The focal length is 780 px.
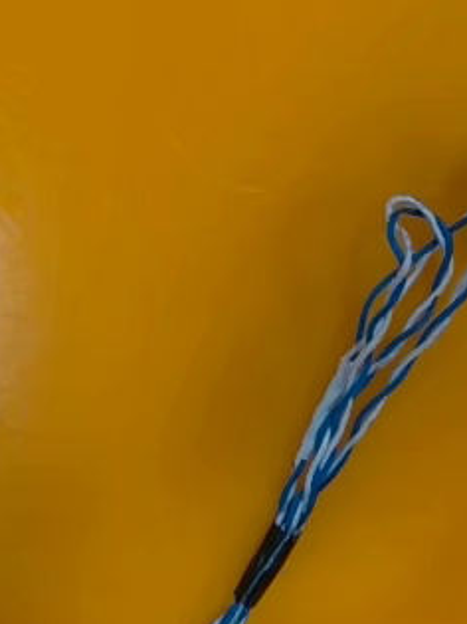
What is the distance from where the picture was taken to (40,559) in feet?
0.498

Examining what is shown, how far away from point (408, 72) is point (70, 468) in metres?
0.092

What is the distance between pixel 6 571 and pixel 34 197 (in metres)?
0.074

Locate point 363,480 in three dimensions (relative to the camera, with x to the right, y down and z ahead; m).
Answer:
(0.024, 0.032, 0.147)

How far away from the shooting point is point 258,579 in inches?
5.86

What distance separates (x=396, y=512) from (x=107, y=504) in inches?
2.18

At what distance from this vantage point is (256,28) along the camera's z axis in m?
0.124

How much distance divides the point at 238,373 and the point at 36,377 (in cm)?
3.6

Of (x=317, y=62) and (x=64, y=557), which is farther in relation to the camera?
(x=64, y=557)

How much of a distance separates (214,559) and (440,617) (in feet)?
0.157

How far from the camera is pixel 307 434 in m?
0.142

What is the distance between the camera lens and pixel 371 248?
0.440 feet

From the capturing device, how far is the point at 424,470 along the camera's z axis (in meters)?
0.147

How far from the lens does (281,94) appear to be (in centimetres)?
12.7

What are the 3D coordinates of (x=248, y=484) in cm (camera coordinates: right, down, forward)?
(0.3, 3.3, 14.7)

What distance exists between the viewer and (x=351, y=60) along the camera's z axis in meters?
0.125

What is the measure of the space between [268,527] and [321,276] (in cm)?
5.1

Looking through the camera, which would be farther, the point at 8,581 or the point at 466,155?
the point at 8,581

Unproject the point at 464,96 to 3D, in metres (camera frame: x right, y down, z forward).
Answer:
(0.037, -0.035, 0.127)

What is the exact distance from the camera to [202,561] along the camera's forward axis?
6.00 inches
